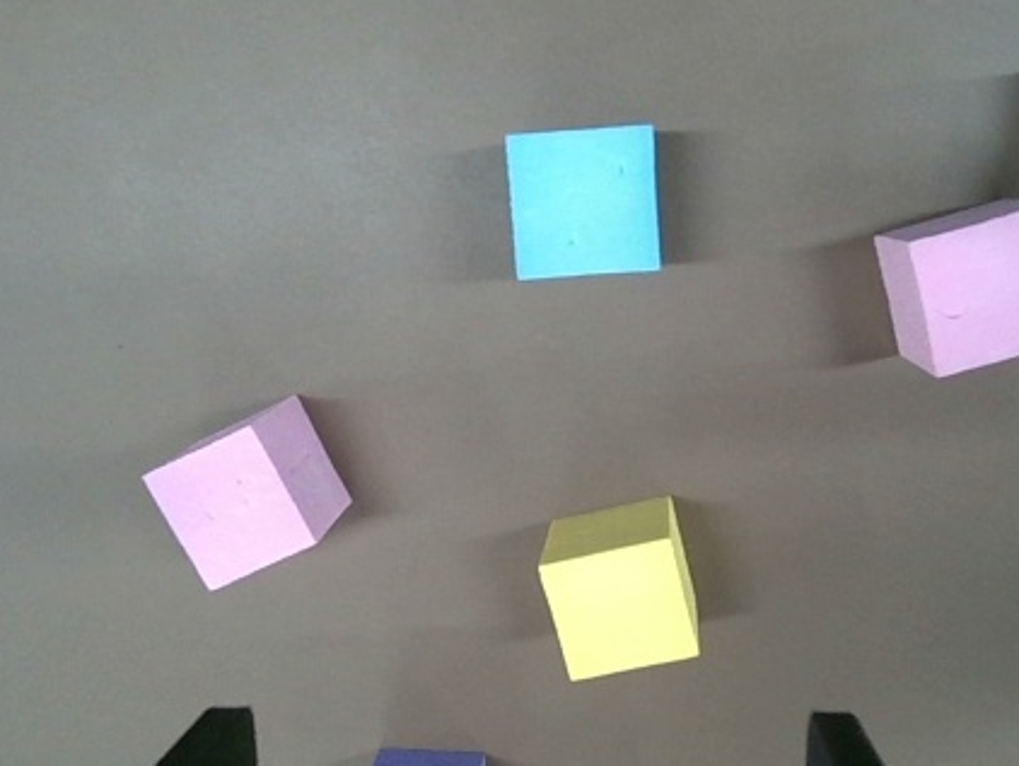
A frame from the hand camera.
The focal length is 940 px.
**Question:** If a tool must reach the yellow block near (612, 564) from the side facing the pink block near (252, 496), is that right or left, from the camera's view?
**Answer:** left

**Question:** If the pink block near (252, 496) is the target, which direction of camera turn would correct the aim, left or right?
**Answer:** left

